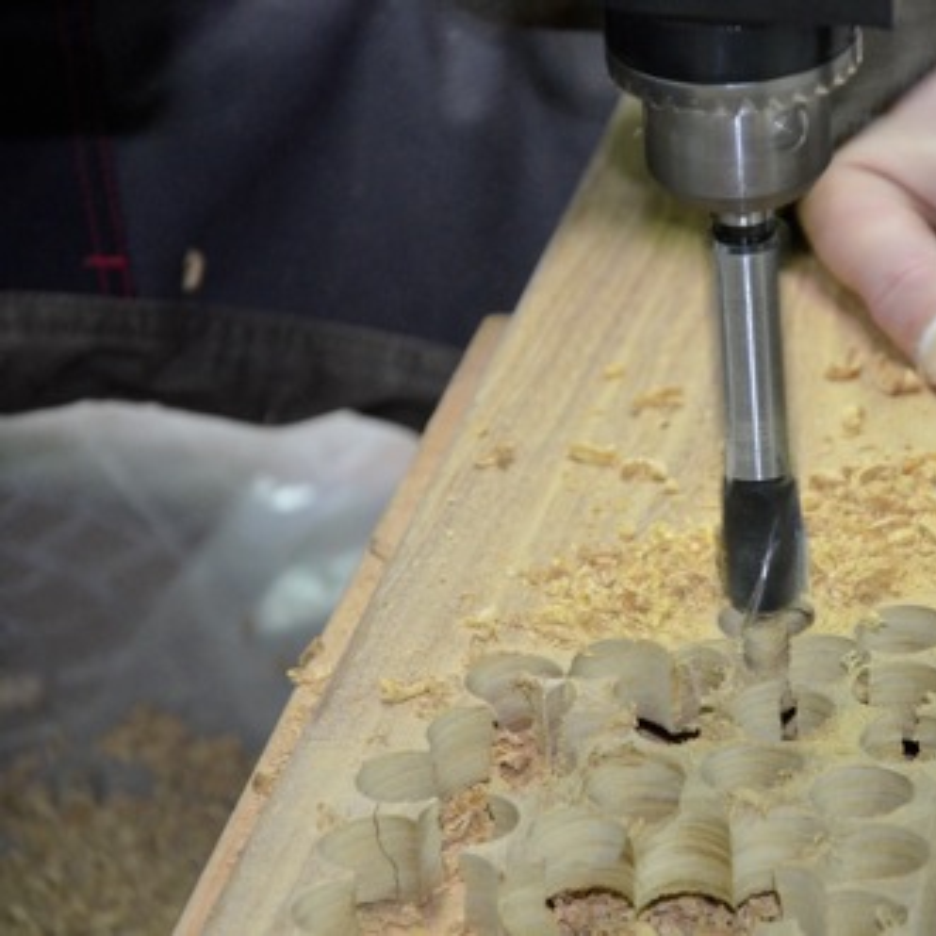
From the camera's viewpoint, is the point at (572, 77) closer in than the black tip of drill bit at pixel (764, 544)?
no

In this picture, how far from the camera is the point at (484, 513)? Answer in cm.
Roughly 111.6 cm from the viewpoint.

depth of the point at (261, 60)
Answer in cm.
Close to 146.7 cm.

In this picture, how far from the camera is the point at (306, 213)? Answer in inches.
60.1 in from the camera.

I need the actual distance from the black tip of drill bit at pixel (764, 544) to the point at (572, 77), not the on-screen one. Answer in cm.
About 48.6 cm apart.

